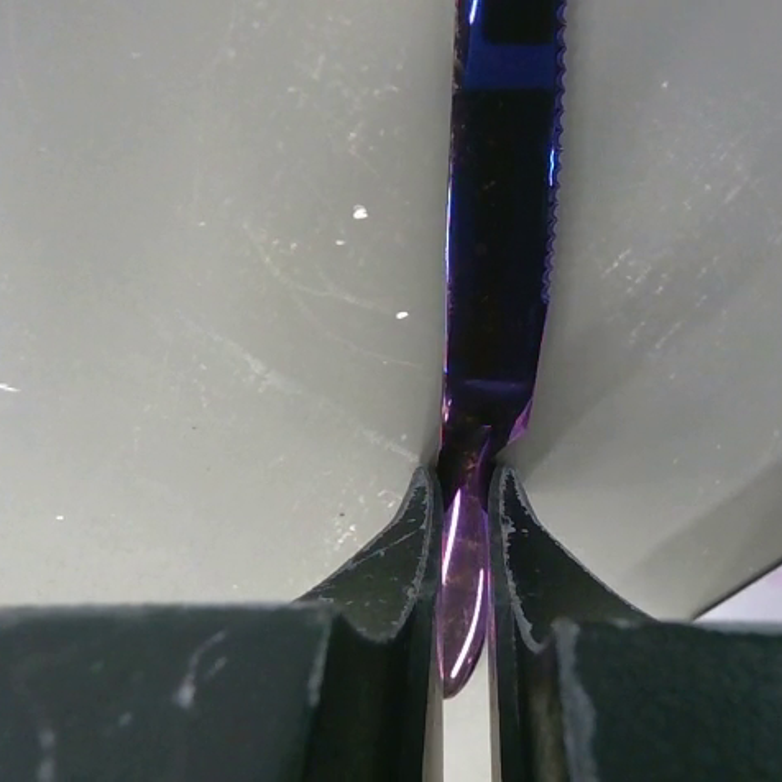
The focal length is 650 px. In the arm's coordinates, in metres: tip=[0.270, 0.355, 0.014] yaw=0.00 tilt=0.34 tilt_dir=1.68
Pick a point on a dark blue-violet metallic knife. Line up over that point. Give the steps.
Dark blue-violet metallic knife: at (508, 33)
Where the gripper would land: (471, 478)
Gap right in the picture: about 0.006 m
Gap up in the picture: about 0.090 m
Picture right, in the arm's axes = (cos(yaw), sin(yaw)) = (cos(0.00), sin(0.00)) = (1.000, 0.000)
Picture up, in the arm's axes = (-sin(yaw), cos(yaw)) = (0.000, 1.000)
Move = gap right * picture right + gap up * picture up = 0.006 * (1.000, 0.000) + 0.090 * (0.000, 1.000) = (0.006, 0.090) m
Goal = tip + move = (0.270, 0.355) + (0.006, 0.090) = (0.276, 0.445) m
Distance to move = sqrt(0.006^2 + 0.090^2) = 0.090 m
Lined up already (within 0.02 m)? 0.090 >= 0.02, so no
